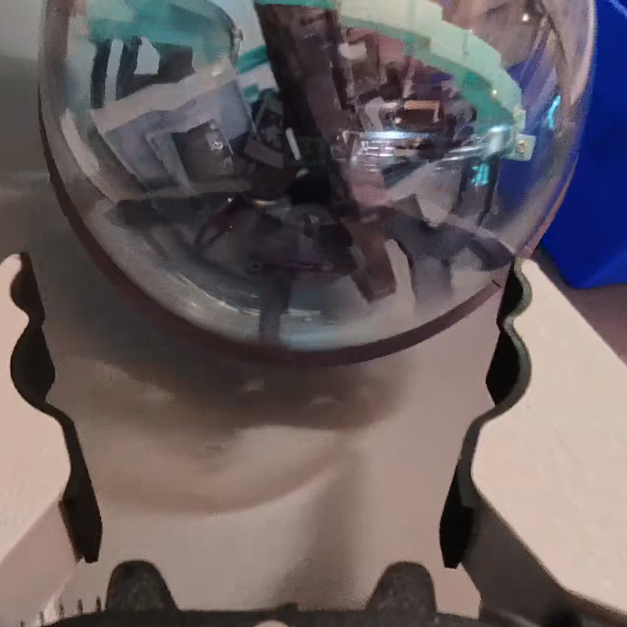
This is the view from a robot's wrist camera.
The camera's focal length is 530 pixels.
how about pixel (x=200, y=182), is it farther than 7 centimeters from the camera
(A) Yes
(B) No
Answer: (A) Yes
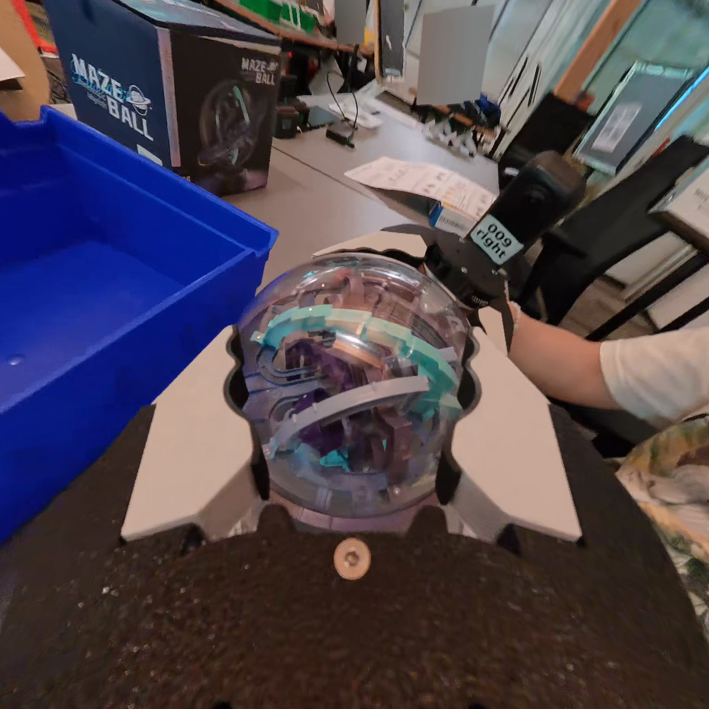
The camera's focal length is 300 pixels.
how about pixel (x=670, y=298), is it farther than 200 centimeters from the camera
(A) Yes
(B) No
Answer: (A) Yes
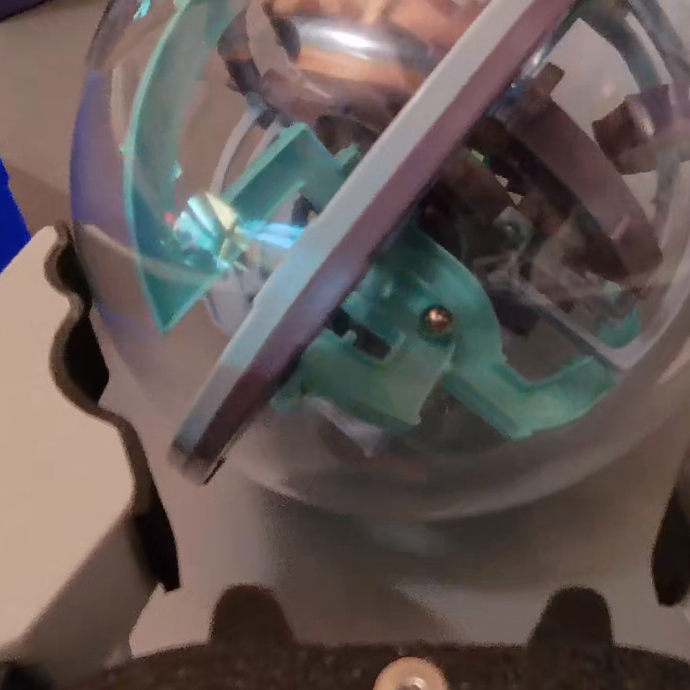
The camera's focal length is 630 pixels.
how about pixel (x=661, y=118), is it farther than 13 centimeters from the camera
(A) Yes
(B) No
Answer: (B) No
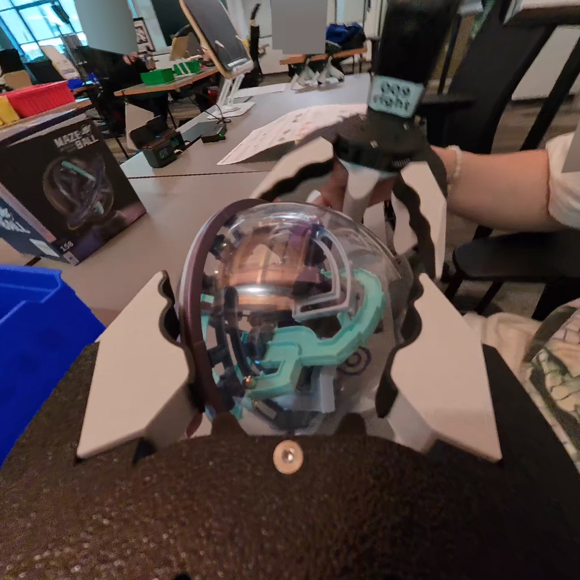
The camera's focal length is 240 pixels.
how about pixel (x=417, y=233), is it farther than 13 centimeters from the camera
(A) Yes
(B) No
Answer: (A) Yes
